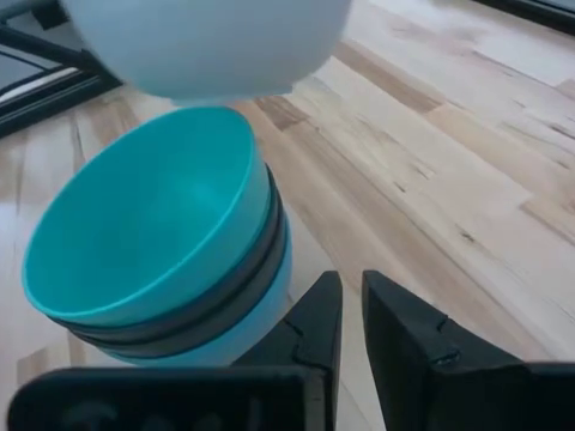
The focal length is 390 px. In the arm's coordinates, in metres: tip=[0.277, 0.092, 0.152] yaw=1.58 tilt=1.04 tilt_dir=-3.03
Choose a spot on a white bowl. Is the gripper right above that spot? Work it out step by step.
White bowl: at (210, 43)
Spot straight below the gripper: (375, 419)
Gap right in the image ≈ -0.050 m
Gap up in the image ≈ 0.104 m
Image right, in the arm's axes = (cos(yaw), sin(yaw)) = (cos(1.58), sin(1.58)) = (-0.009, 1.000)
Image up, in the arm's axes = (-sin(yaw), cos(yaw)) = (-1.000, -0.009)
Move = gap right × image right + gap up × image up = -0.050 × (-0.009, 1.000) + 0.104 × (-1.000, -0.009) = (-0.104, -0.051) m
Goal = tip + move = (0.277, 0.092) + (-0.104, -0.051) = (0.173, 0.041) m
Distance to move = √((-0.104)² + (-0.051)²) = 0.116 m
Lined up (within 0.02 m)? 0.116 ≥ 0.02, so no
